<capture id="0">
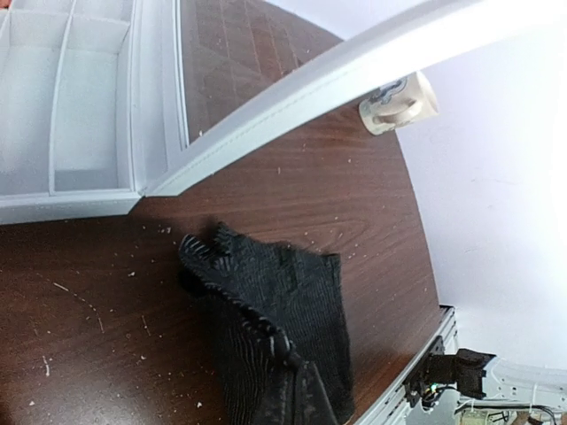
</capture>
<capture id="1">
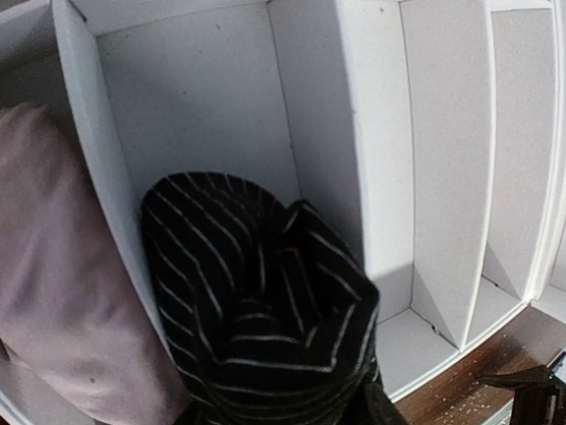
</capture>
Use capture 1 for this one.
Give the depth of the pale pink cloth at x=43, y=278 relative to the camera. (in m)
0.064

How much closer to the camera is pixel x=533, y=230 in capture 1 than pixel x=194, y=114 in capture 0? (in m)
0.151

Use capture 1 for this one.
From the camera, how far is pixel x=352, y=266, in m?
0.082

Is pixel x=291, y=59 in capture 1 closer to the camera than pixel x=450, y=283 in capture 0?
yes

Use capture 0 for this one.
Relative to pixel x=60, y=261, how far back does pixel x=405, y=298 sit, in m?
0.339

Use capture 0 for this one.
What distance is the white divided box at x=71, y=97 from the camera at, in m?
0.198

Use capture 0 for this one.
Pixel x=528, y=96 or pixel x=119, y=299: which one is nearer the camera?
pixel x=119, y=299

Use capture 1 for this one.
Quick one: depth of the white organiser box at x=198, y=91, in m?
0.101

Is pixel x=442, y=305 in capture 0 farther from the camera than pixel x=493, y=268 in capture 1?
yes

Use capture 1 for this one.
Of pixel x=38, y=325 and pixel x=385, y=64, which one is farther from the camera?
pixel x=385, y=64

